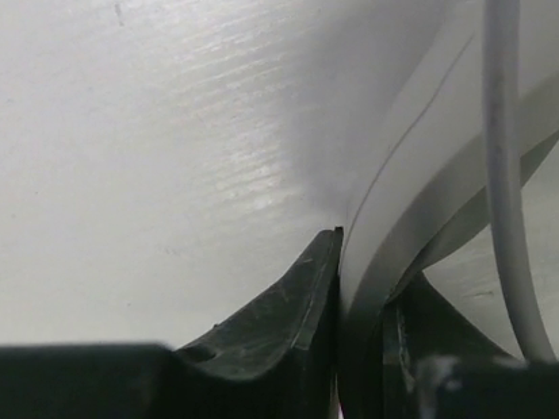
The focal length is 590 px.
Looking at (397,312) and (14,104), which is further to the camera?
(14,104)

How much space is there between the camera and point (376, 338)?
10.7 centimetres

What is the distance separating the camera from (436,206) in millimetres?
90

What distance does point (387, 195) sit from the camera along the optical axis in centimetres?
9.6

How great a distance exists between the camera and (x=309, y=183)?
0.158 metres

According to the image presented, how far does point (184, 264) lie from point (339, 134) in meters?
0.061

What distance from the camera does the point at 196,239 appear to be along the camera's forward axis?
0.566ft

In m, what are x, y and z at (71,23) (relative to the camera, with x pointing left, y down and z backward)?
(0.048, -0.044, -0.146)

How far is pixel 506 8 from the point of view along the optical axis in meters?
0.082

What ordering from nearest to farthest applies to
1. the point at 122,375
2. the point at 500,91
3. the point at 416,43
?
the point at 122,375
the point at 500,91
the point at 416,43

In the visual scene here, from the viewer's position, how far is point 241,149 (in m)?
0.156

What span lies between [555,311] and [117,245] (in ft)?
0.426

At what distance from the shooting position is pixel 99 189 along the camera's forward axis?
169 mm

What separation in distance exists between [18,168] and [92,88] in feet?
0.108

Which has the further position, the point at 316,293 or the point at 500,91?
the point at 316,293

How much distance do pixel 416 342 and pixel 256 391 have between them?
3.2 centimetres

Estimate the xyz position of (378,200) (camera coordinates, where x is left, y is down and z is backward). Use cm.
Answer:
(-1.7, -0.1, -9.9)

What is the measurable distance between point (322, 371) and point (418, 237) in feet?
0.092

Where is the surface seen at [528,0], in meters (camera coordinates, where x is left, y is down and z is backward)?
(-0.036, -0.031, -0.080)

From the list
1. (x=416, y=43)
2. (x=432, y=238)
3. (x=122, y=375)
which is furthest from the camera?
(x=416, y=43)

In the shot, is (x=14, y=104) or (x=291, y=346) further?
(x=14, y=104)

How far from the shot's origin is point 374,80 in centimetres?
14.0
